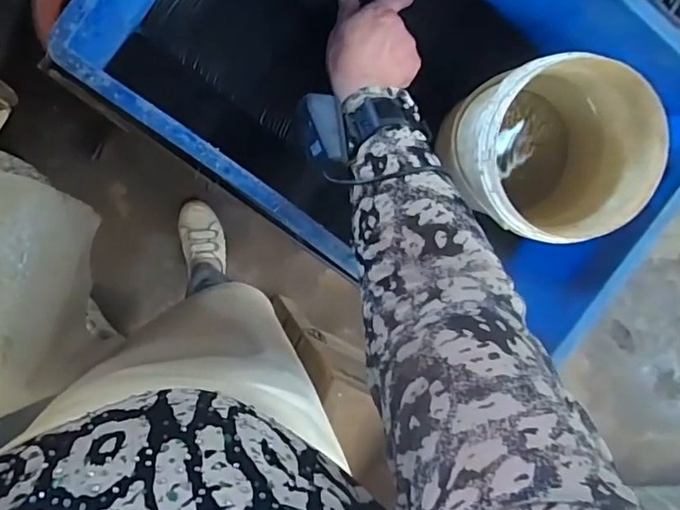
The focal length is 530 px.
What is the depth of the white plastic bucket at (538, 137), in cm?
50.0
